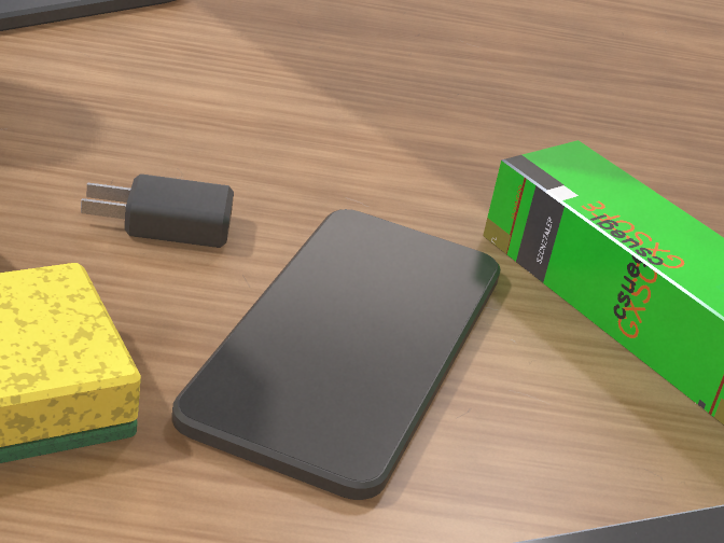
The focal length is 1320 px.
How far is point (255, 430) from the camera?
439mm

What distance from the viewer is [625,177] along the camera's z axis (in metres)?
0.559

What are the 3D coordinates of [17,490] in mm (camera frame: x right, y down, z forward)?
(-107, 68, 411)

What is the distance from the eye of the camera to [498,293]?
0.543 metres

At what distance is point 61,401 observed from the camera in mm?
415

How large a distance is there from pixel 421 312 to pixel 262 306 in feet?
0.203

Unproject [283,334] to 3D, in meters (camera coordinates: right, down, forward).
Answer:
(-0.029, 0.023, 0.485)

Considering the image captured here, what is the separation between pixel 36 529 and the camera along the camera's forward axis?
0.399m

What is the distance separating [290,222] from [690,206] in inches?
7.77

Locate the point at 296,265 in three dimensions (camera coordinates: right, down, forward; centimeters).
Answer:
(-2.6, -0.2, 52.3)

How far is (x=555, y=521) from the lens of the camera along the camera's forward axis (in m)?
0.437

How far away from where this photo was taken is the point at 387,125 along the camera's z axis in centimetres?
65.1

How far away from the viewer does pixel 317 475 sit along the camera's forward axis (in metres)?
0.428

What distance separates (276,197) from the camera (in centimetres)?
57.9

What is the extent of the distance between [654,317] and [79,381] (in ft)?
0.726

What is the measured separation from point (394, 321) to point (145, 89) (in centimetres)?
21.3
